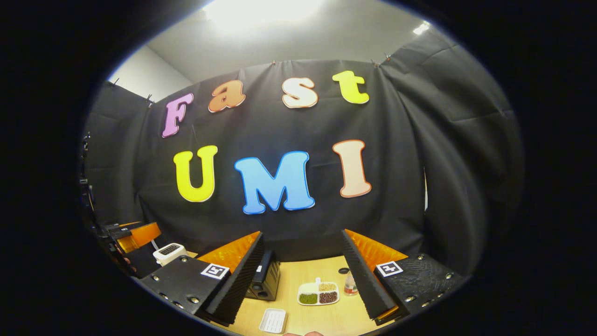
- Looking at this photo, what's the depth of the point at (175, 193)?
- 63.1 centimetres
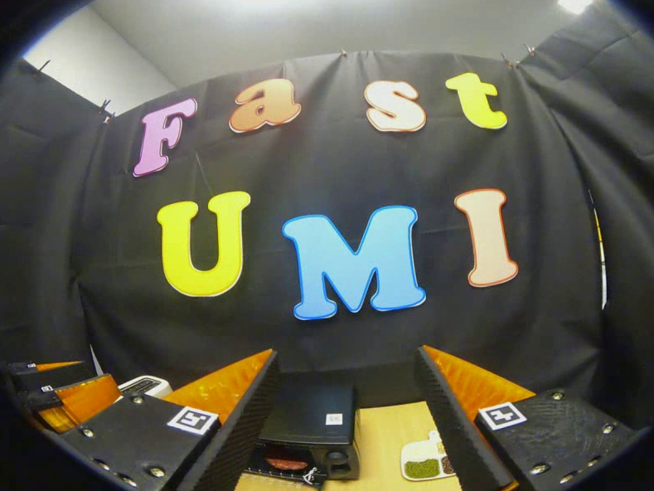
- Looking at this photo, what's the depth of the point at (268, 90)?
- 72.3 centimetres
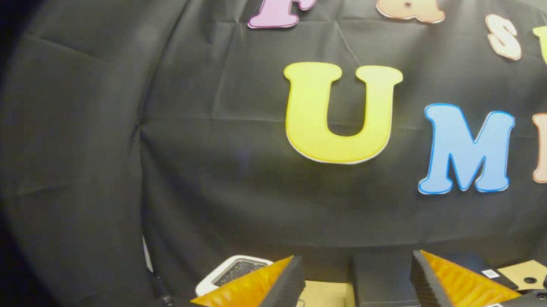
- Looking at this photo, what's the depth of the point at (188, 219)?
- 79.8 centimetres
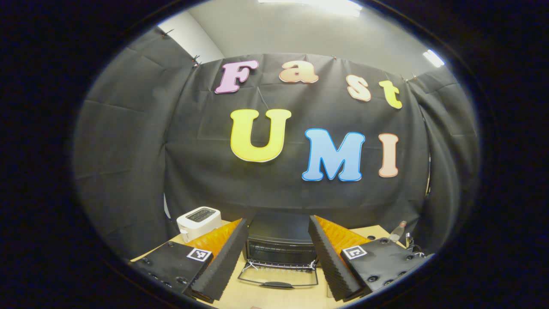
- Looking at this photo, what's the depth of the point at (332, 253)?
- 6.8 centimetres
